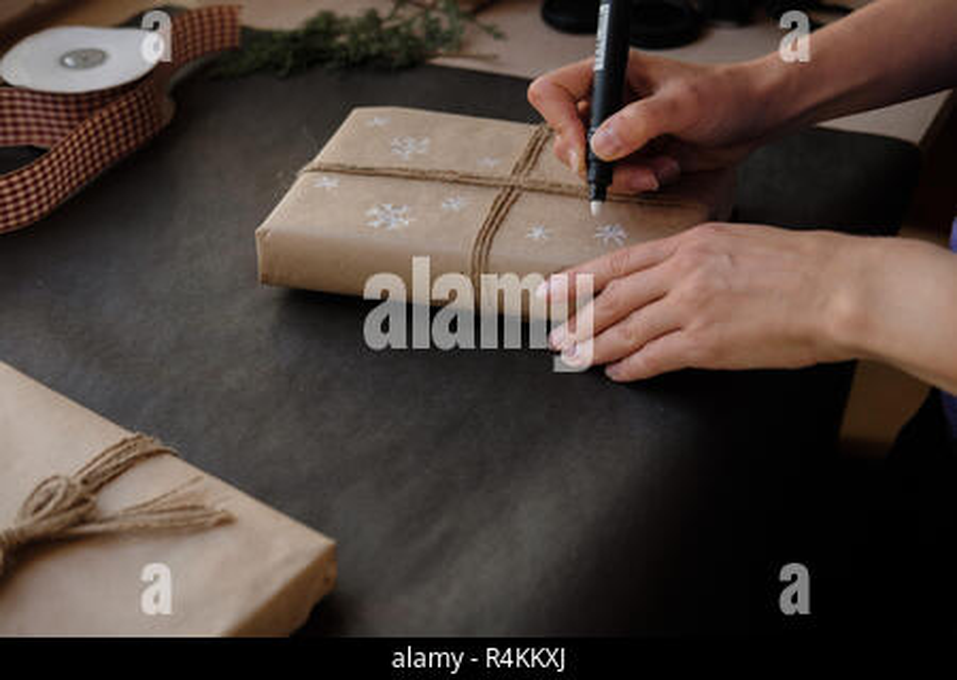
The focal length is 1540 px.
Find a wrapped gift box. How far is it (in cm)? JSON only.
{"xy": [451, 207], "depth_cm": 87.7}
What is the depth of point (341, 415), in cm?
81.3
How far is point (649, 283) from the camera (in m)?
0.835
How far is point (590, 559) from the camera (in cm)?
74.4
